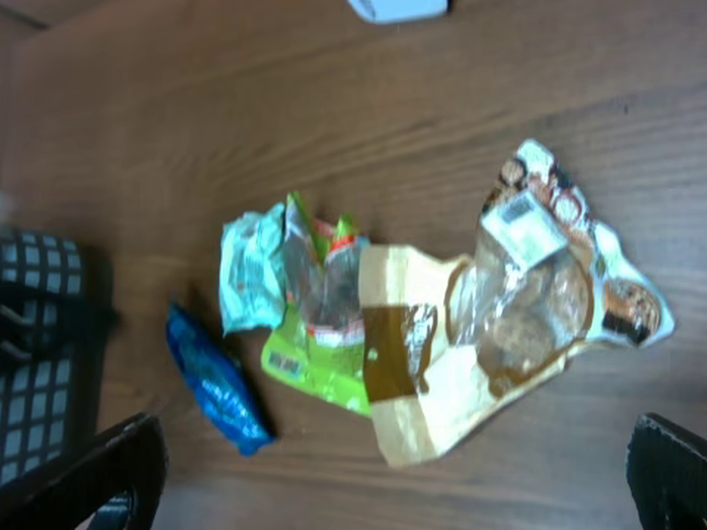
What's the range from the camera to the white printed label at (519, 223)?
31.8 centimeters from the camera.
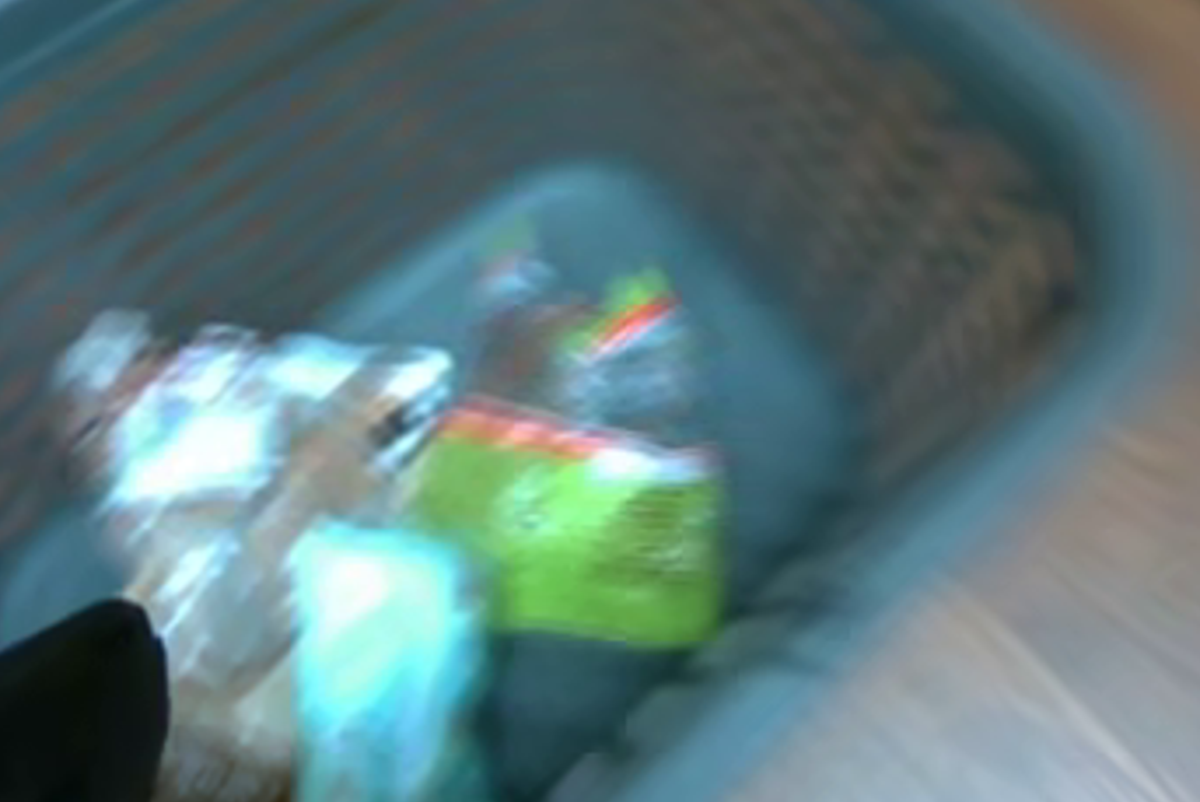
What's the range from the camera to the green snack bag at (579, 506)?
50.0 centimeters from the camera.
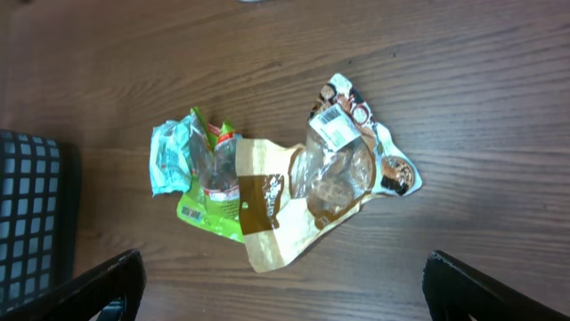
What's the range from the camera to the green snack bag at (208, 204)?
39.0 centimeters from the camera.
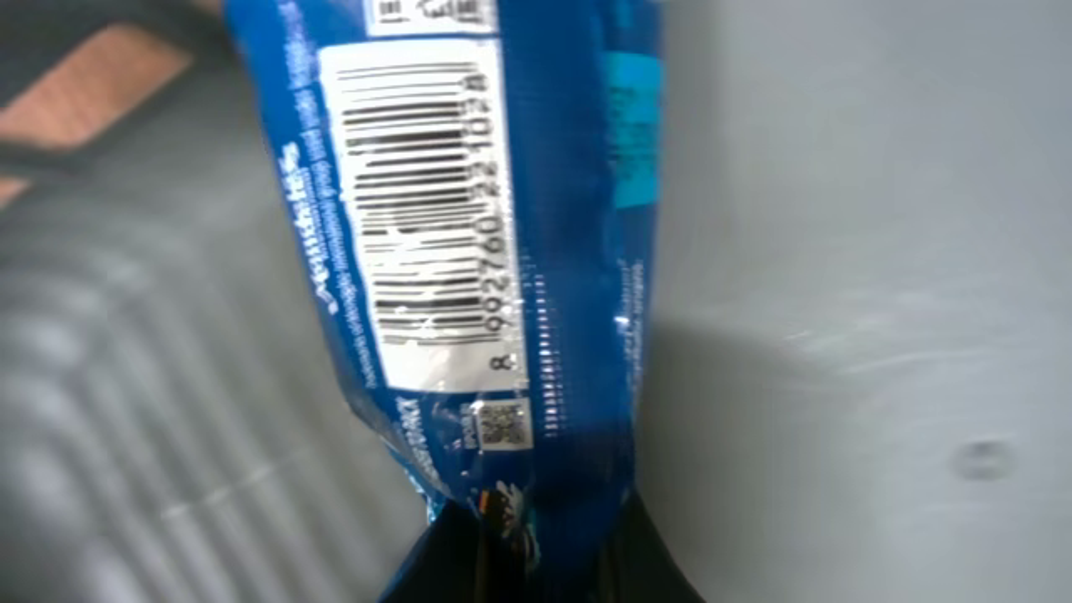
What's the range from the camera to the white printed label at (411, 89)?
6.1 centimeters from the camera.
